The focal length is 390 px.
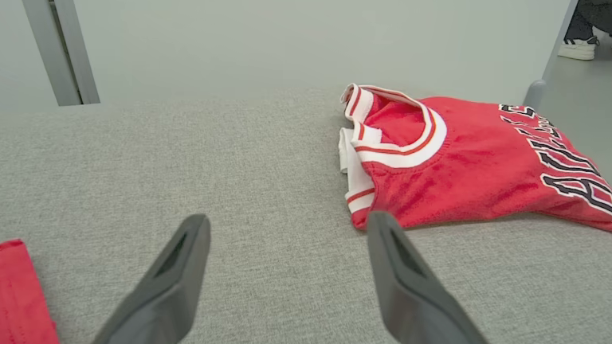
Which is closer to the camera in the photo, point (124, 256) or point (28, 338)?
point (28, 338)

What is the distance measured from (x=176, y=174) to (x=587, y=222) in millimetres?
314

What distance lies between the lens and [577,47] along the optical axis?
2.427m

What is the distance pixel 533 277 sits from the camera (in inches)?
9.92

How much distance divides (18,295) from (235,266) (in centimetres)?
11.5

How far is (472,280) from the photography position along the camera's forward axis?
0.801 ft

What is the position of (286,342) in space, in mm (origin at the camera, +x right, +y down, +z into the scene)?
(-10, 88, 198)

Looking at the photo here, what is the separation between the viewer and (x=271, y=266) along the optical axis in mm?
236

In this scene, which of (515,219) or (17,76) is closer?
(515,219)

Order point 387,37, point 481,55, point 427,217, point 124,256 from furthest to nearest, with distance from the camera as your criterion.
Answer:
1. point 481,55
2. point 387,37
3. point 427,217
4. point 124,256

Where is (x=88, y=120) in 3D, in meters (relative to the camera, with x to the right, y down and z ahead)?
(-0.220, -0.052, 0.383)

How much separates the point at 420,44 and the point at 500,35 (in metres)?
0.188

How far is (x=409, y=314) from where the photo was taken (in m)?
0.080

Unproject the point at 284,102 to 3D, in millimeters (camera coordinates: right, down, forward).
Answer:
(-26, -77, 442)

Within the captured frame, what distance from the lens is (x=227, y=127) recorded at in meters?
0.380

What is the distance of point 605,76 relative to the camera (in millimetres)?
2321

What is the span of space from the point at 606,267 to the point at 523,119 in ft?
0.532

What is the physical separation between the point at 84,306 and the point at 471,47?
89.9 cm

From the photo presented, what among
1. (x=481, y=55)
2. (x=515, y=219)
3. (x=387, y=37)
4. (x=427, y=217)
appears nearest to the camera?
(x=427, y=217)

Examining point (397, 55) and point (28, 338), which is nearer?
point (28, 338)

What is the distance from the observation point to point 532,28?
903 mm

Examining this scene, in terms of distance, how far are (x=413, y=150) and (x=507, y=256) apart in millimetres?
95

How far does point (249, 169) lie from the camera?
32.0cm
